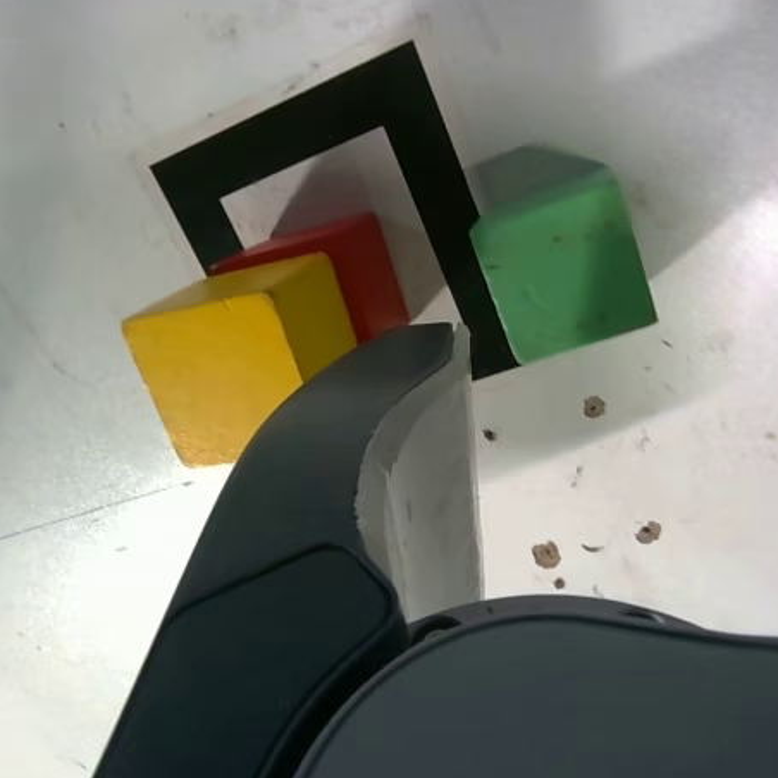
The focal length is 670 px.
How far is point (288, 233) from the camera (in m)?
0.223
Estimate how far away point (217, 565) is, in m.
0.074
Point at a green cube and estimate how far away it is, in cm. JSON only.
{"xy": [553, 238], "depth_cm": 17.3}
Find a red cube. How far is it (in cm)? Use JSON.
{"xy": [353, 243], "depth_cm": 19.2}
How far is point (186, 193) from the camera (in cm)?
22.3
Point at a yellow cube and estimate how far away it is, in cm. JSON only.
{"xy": [222, 350], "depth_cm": 15.3}
